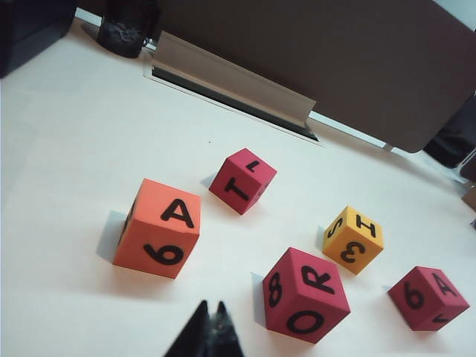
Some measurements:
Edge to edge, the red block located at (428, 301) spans 6.8 cm.
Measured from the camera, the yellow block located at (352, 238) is 38.7 cm away.
